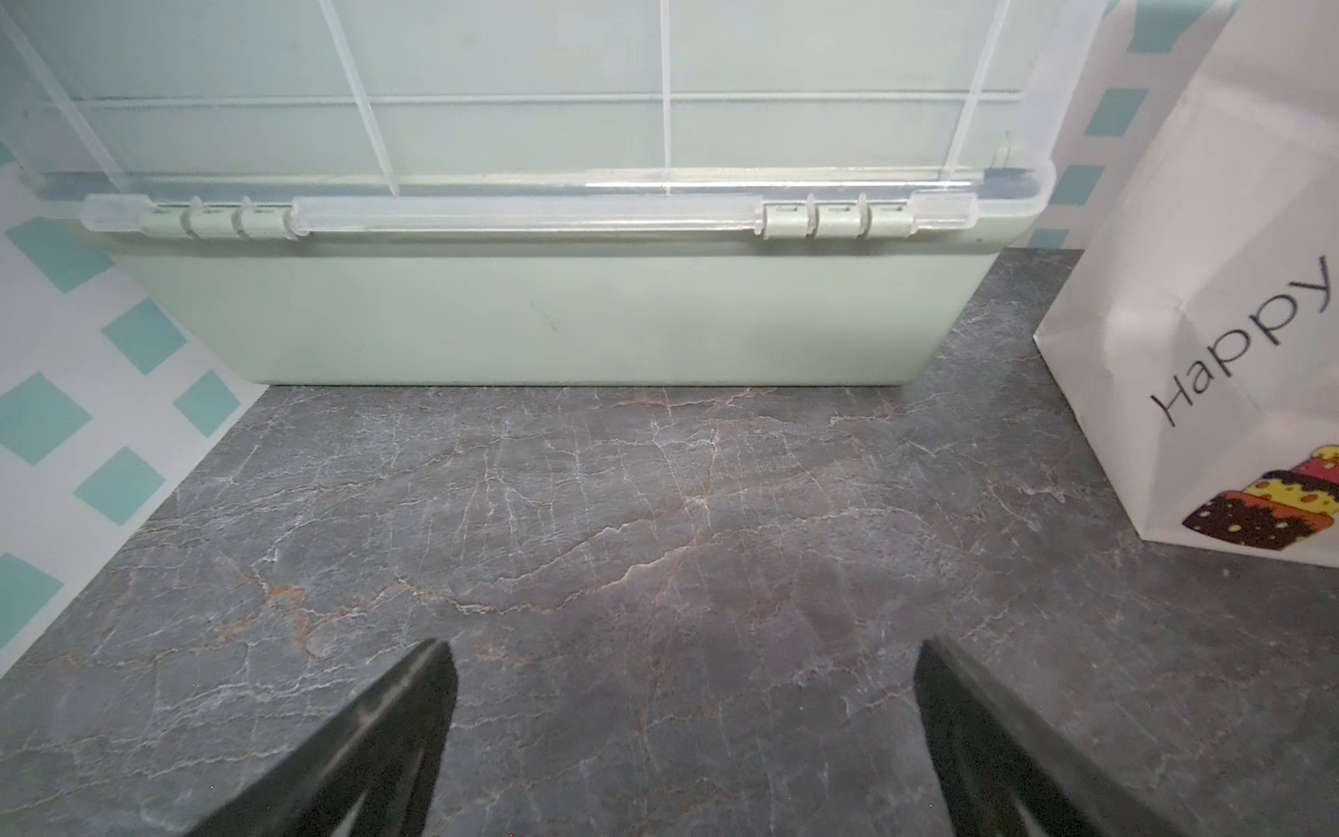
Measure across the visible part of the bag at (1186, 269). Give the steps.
Actual size ≈ 19.1 cm
Edges: (1186, 88), (1186, 545)
Size in pixels = 545 - 88 = 457 px
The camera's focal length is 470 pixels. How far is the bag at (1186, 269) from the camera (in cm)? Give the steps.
Depth = focal length × actual size / size in pixels = 470 × 19.1 / 457 = 19.6 cm
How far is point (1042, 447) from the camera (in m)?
0.243
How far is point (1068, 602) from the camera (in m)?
0.190
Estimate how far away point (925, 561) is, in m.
0.201
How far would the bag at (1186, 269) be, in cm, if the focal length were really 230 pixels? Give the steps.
Depth = focal length × actual size / size in pixels = 230 × 19.1 / 457 = 9.6 cm
